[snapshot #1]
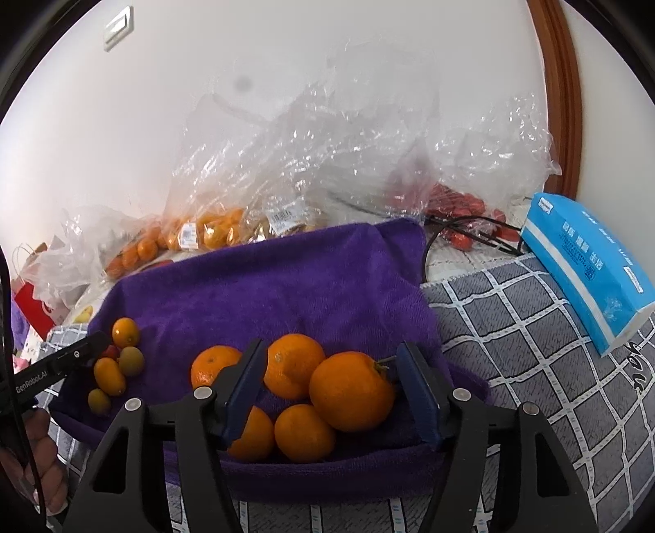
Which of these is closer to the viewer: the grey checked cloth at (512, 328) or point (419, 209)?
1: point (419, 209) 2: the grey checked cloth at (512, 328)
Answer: 2
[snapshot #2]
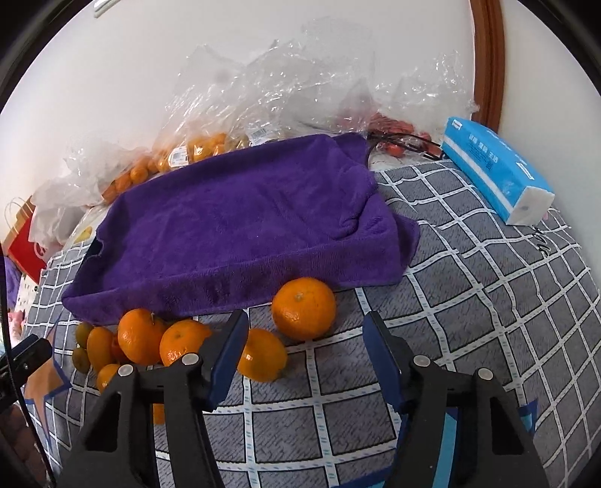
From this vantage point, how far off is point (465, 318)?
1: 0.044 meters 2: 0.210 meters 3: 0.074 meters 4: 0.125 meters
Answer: 4
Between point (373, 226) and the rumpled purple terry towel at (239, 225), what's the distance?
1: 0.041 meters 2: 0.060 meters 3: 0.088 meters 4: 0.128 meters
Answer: 4
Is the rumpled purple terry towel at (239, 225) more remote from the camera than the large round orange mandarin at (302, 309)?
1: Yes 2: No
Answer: 1
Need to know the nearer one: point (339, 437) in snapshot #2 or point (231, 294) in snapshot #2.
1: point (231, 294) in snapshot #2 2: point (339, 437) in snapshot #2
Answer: 2
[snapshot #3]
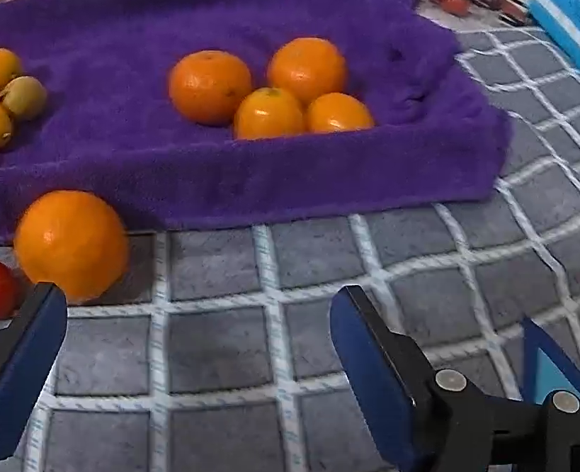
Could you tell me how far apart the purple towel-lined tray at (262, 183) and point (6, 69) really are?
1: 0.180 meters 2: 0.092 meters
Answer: 1
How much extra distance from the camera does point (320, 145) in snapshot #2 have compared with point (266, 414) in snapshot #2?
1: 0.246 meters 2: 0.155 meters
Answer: 2
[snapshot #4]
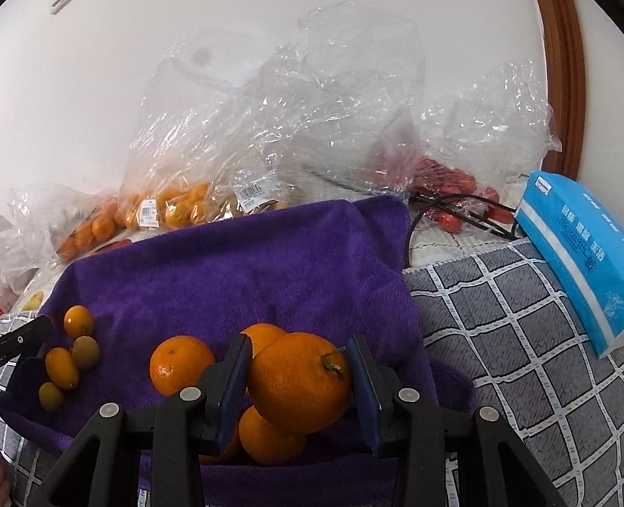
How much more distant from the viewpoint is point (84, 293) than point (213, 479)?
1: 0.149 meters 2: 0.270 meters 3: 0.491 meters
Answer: 1
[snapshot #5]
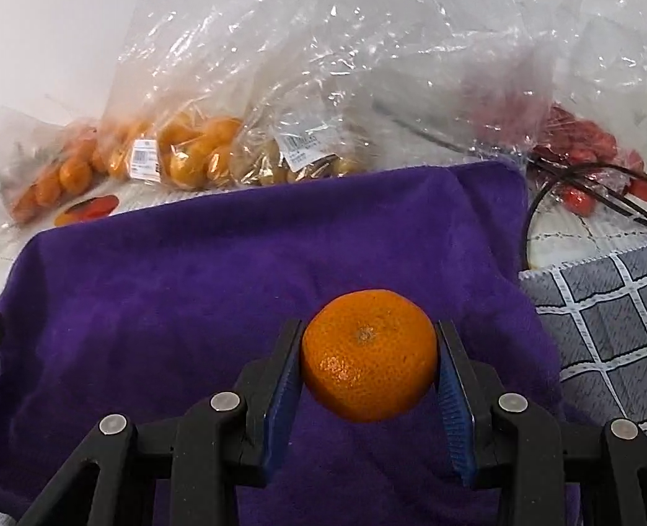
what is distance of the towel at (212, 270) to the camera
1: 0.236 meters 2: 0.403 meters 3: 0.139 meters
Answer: 1
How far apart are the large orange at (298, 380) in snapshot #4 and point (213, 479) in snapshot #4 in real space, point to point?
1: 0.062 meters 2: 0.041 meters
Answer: 1
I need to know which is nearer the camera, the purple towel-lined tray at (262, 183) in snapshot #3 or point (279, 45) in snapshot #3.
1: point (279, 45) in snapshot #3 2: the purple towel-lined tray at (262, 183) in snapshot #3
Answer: 2
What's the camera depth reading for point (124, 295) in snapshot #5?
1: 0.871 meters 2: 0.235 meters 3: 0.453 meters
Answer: 2
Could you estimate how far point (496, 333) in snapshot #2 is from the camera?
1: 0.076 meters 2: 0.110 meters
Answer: 2
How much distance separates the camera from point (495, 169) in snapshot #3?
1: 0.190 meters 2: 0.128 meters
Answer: 1
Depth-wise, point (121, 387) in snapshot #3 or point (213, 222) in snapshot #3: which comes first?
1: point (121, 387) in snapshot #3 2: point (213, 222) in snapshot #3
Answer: 1
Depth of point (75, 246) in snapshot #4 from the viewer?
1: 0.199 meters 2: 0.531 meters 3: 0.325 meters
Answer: 3
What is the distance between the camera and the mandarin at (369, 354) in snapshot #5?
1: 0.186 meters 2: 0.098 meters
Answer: 2
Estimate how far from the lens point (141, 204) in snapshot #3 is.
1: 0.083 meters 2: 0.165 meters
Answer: 2
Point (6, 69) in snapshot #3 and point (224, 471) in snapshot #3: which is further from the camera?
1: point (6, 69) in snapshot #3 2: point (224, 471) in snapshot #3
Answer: 1
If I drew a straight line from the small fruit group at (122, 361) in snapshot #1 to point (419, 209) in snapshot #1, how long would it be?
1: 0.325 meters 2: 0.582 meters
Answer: 1
